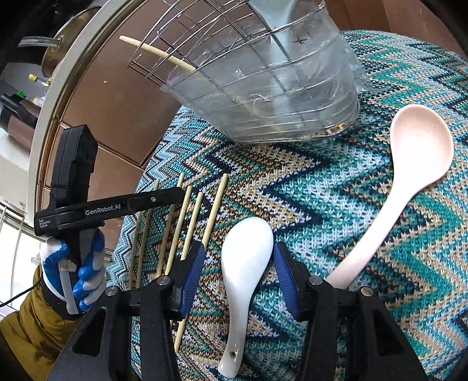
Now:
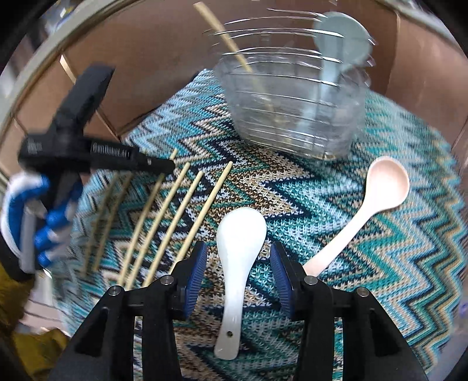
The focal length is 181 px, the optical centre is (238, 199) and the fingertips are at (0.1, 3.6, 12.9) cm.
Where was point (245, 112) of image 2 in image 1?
[214, 116]
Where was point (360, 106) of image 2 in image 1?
[332, 45]
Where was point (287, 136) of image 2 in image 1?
[270, 124]
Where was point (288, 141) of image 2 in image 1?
[275, 129]
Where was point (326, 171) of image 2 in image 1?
[336, 151]
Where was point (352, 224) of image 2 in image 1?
[380, 219]
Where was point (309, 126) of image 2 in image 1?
[286, 102]
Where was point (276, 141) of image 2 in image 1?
[264, 134]
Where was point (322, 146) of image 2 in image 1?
[314, 120]
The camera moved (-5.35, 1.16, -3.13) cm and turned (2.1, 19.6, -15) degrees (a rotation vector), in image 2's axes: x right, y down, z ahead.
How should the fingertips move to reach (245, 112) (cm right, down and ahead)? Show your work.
Same point in image 1: (214, 116)
Lens distortion: small
Corrected for the turn = (214, 116) rotated by (-2.1, -19.6, 15) degrees = (172, 105)
Disparity in x = 172 - 245 = -73 px
Pixels from centre = 172 - 238 = -66 px
Depth = (focal length · move right - pixels from centre · move ahead) / disparity = (181 · (-5.35) - (-66) · (-3.13)) / (-73) = (-968.35 - 206.58) / (-73) = -1174.93 / (-73) = 16.1 cm
Right of the camera ≈ 0.7 cm
Down from the camera ≈ -8.4 cm
Offset = (right, down, depth) - fingertips = (0.7, -8.4, 16.1) - (0.1, 3.6, 12.9) = (0.6, -12.0, 3.2) cm
Between the fingers? no
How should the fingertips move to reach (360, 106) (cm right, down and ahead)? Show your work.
Same point in image 1: (332, 45)
Lens distortion: too large to triangulate
Estimated depth ≈ 11.1 cm
Right of the camera ≈ 10.3 cm
Down from the camera ≈ -7.8 cm
Offset = (right, down, depth) - fingertips = (10.3, -7.8, 11.1) - (0.1, 3.6, 12.9) = (10.2, -11.4, -1.8) cm
Between the fingers? no
